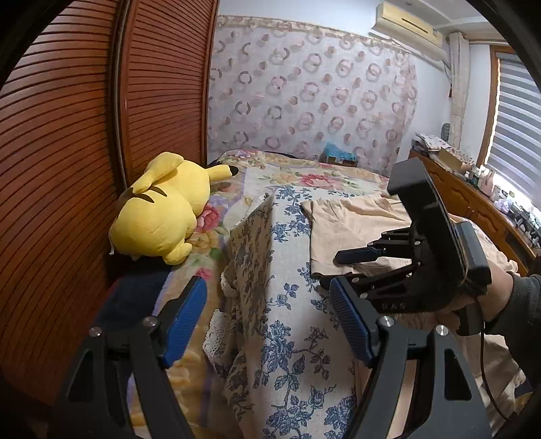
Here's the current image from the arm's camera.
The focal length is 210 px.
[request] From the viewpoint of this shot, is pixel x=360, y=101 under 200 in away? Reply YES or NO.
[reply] YES
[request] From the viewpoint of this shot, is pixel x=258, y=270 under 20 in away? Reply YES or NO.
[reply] YES
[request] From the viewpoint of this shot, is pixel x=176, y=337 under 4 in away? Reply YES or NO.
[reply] YES
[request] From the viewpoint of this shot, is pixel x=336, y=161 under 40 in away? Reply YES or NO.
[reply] NO
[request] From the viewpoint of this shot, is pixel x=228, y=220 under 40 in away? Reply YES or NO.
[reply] YES
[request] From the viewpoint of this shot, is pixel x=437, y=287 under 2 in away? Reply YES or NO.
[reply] NO
